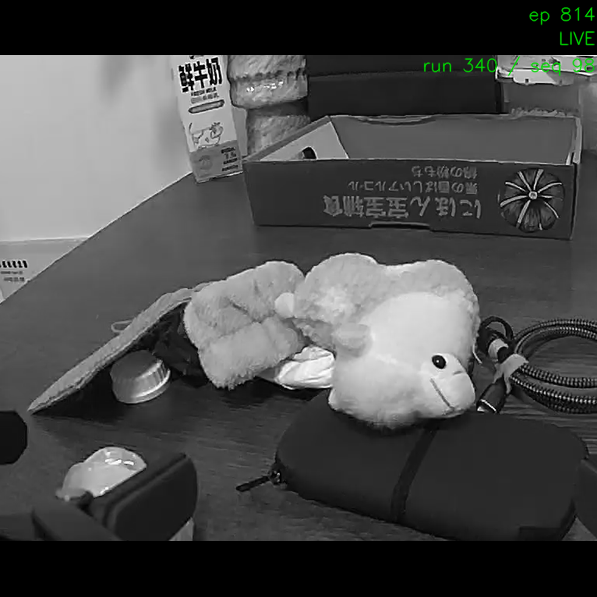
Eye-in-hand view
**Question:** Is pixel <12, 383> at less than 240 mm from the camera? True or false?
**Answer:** false

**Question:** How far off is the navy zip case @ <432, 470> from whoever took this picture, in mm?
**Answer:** 230

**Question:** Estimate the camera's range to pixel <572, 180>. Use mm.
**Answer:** 439

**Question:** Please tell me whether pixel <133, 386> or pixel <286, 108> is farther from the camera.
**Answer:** pixel <286, 108>

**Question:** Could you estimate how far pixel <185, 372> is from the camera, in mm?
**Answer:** 349

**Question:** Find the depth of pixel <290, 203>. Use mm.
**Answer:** 574

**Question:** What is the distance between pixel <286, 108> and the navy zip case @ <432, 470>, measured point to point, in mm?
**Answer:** 650

